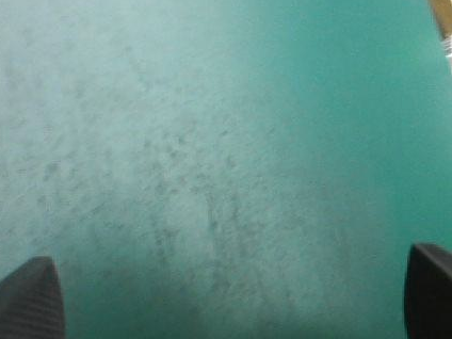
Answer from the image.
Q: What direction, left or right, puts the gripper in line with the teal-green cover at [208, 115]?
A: Left
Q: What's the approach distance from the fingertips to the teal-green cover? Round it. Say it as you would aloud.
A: Twenty-nine centimetres
